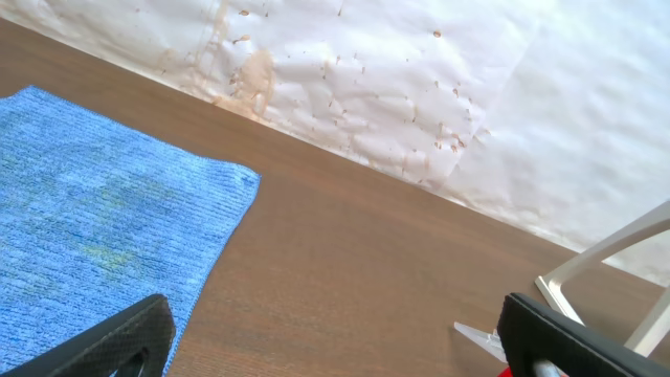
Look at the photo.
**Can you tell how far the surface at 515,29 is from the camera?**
52.4 cm or so.

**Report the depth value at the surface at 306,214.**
Estimated at 42.9 cm.

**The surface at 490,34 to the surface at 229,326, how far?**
About 54.9 cm.

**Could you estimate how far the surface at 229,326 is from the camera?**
It's 26.3 cm away.

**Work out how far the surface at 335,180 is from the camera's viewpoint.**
About 53.5 cm from the camera.

